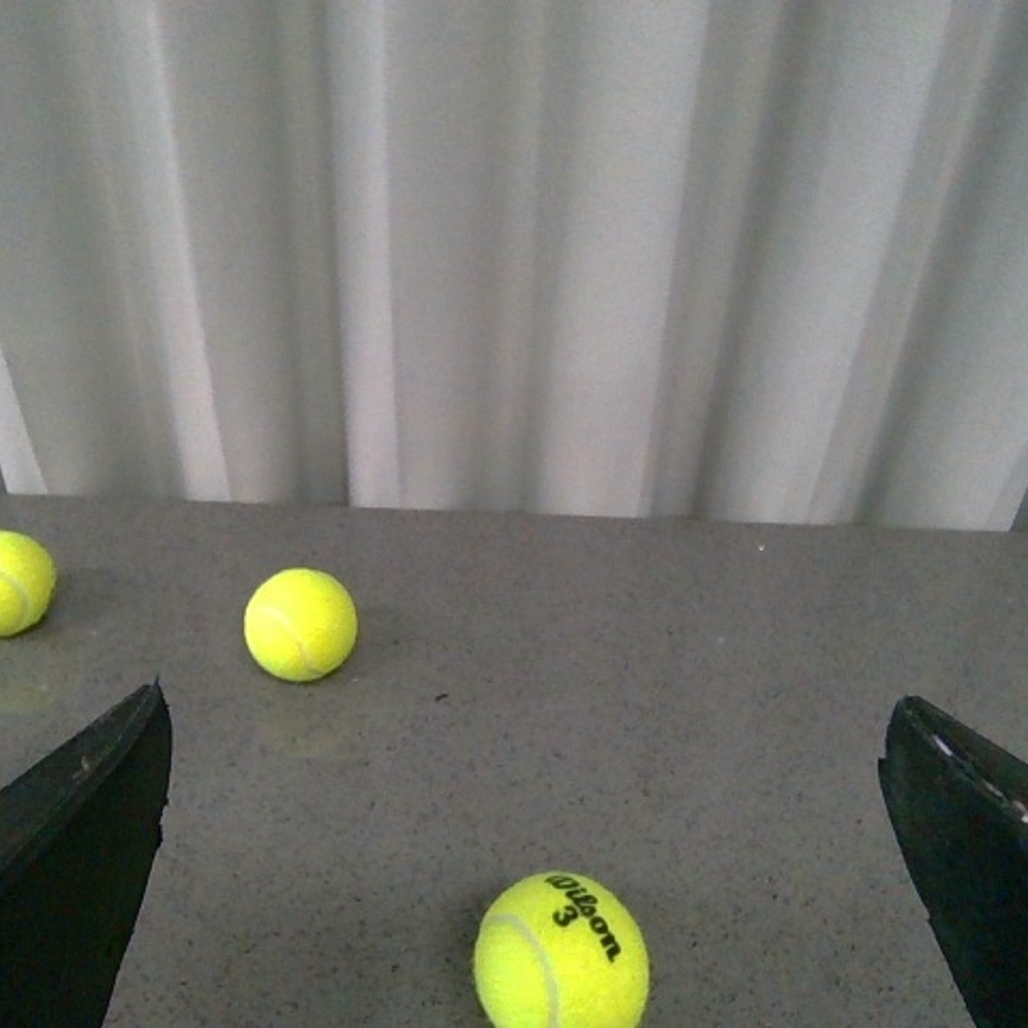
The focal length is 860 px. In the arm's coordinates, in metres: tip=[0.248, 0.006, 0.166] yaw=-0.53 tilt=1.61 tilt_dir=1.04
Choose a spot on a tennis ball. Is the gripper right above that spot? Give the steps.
Tennis ball: at (560, 962)
Spot straight below the gripper: below the picture
Error right in the picture ≈ 0.030 m
Error up in the picture ≈ 0.119 m
Picture right, in the arm's axes = (cos(yaw), sin(yaw)) = (cos(-0.53), sin(-0.53)) = (0.863, -0.506)
Picture up, in the arm's axes = (-sin(yaw), cos(yaw)) = (0.506, 0.863)
Move = error right * picture right + error up * picture up = 0.030 * (0.863, -0.506) + 0.119 * (0.506, 0.863) = (0.086, 0.088) m
Goal = tip + move = (0.248, 0.006) + (0.086, 0.088) = (0.334, 0.094) m
Distance to move = sqrt(0.086^2 + 0.088^2) = 0.123 m
Lined up (within 0.02 m)? 0.123 >= 0.02, so no
